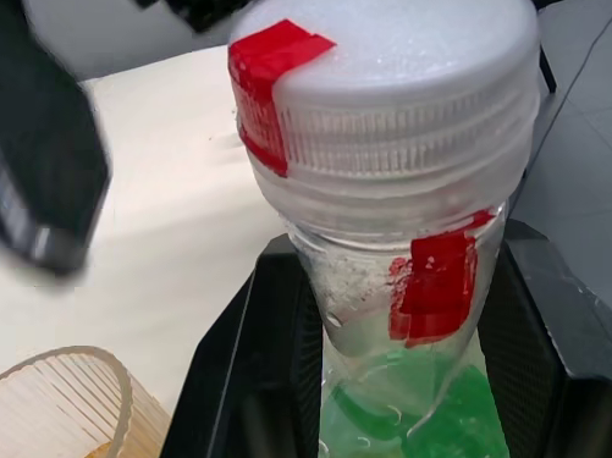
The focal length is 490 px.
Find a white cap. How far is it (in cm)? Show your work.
Position in the image: (365, 165)
Endpoints: (277, 117), (537, 77)
Span in the image = sqrt((537 - 277)^2 + (117 - 77)^2) = 263 px
Physical span: about 3.0 cm
Distance from the camera = focal length * physical span / span in the image = 490 * 3.0 / 263 = 5.6 cm
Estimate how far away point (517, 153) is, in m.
0.058
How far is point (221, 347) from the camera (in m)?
0.061
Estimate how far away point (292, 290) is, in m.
0.066
